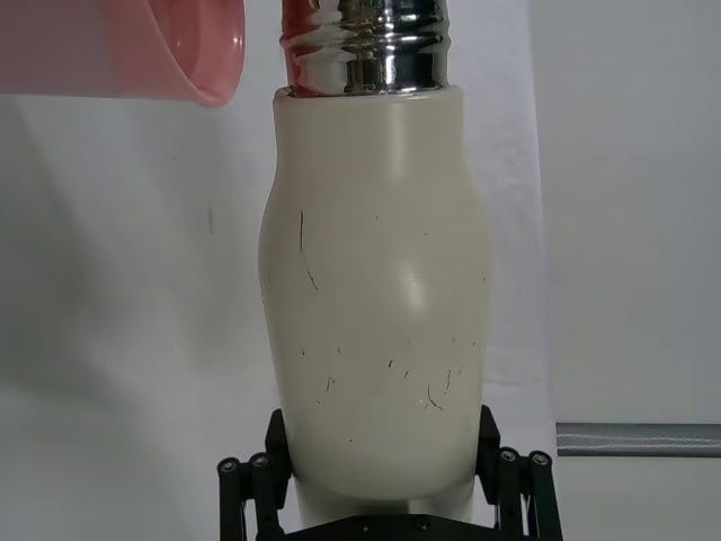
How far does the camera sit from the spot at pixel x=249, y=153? approximately 15.4 inches
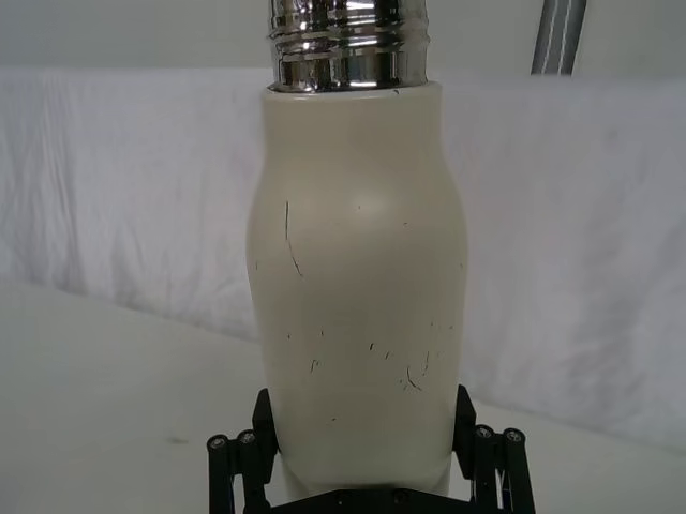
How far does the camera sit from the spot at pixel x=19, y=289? approximately 23.6 inches
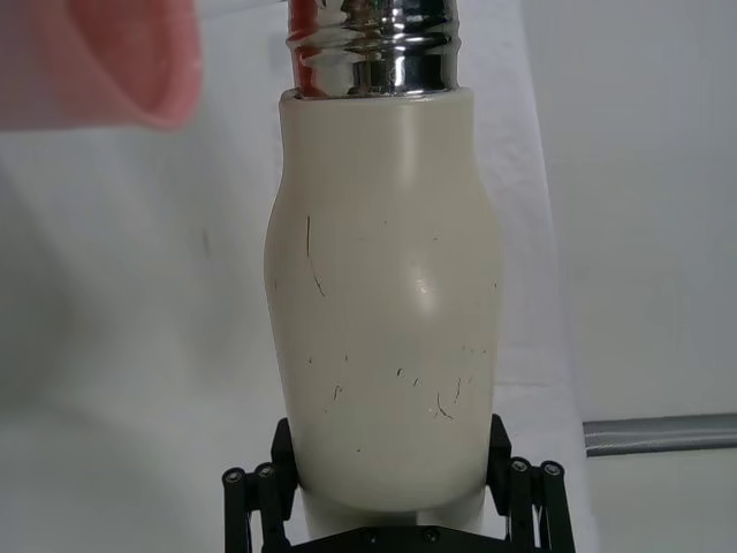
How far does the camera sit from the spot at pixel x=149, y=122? approximately 4.3 inches
